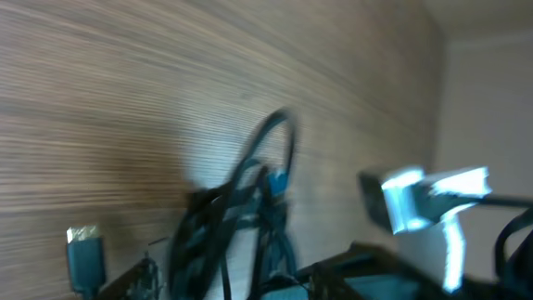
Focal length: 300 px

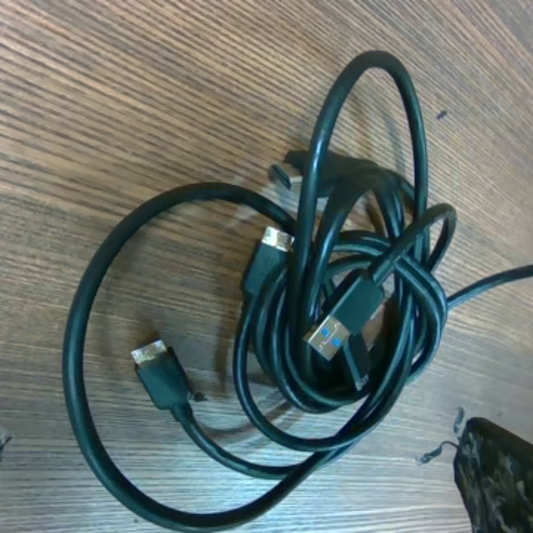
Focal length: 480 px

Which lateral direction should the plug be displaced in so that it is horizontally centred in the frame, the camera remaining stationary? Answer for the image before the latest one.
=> Right.
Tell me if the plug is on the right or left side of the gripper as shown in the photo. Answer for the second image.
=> Left.
